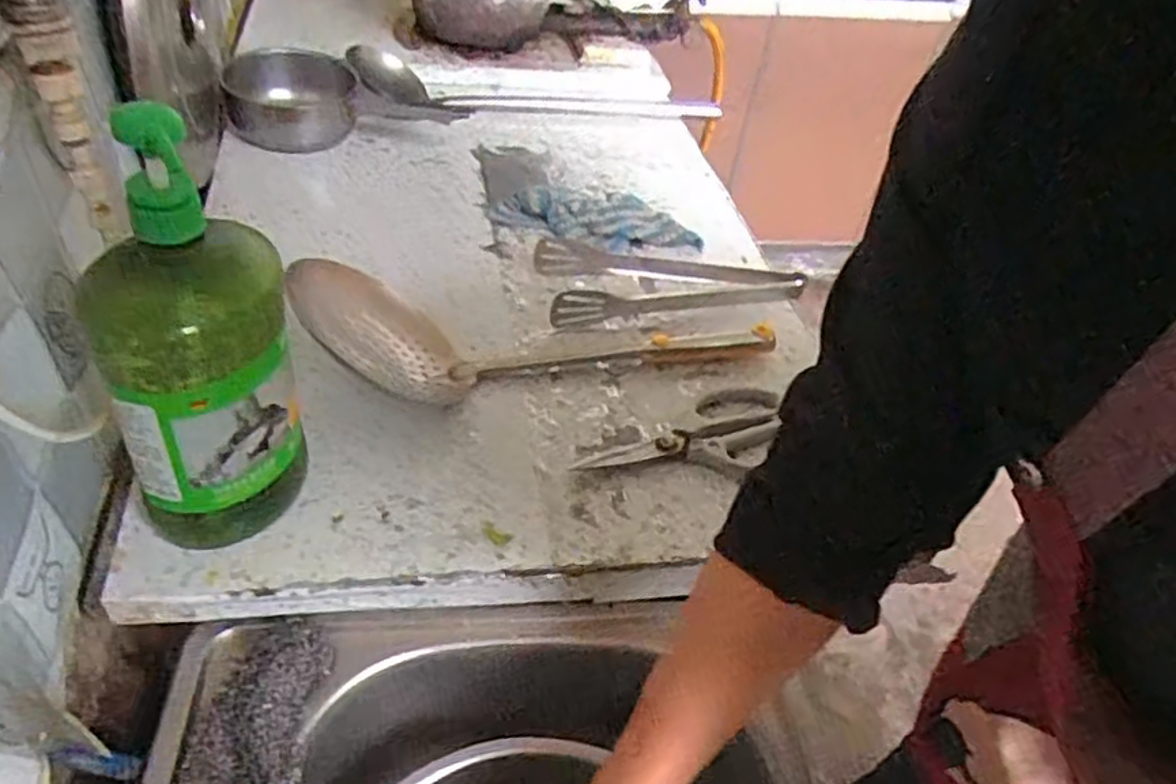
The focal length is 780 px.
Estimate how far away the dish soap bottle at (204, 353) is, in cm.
46.2
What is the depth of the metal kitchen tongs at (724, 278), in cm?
79.5
